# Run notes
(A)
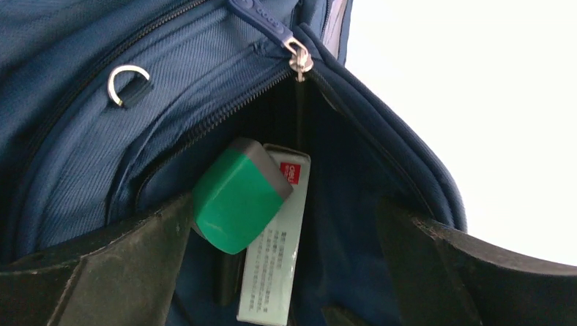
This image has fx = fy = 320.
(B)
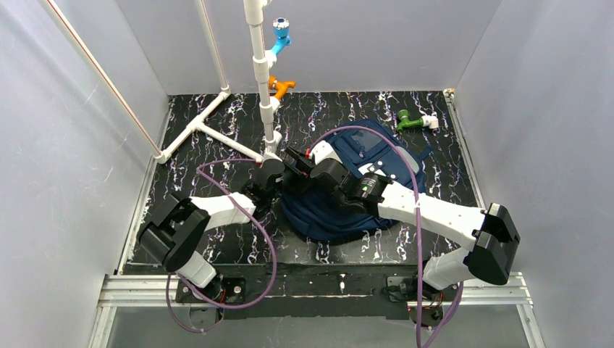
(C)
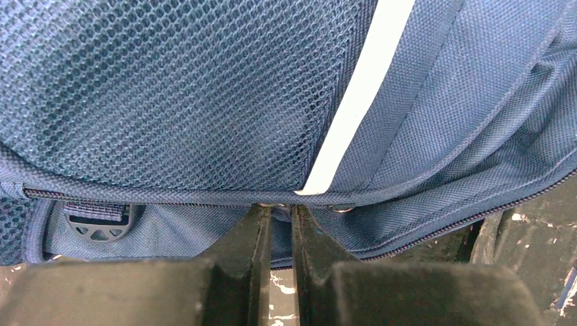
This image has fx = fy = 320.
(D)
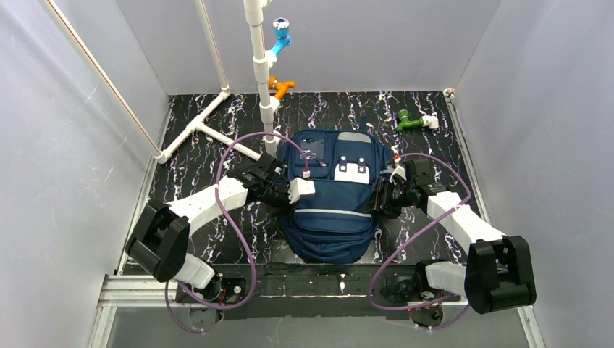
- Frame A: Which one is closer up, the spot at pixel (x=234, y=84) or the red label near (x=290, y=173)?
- the spot at pixel (x=234, y=84)
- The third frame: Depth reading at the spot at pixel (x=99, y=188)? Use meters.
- 0.104 meters
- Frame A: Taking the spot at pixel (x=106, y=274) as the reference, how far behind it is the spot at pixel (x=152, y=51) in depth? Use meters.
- 0.030 meters
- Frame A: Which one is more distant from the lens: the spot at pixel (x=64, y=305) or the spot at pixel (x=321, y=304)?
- the spot at pixel (x=321, y=304)
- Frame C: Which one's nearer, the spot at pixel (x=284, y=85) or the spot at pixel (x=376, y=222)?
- the spot at pixel (x=284, y=85)
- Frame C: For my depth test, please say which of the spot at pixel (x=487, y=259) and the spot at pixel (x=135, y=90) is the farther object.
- the spot at pixel (x=487, y=259)
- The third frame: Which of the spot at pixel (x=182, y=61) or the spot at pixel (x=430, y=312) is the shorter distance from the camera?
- the spot at pixel (x=430, y=312)
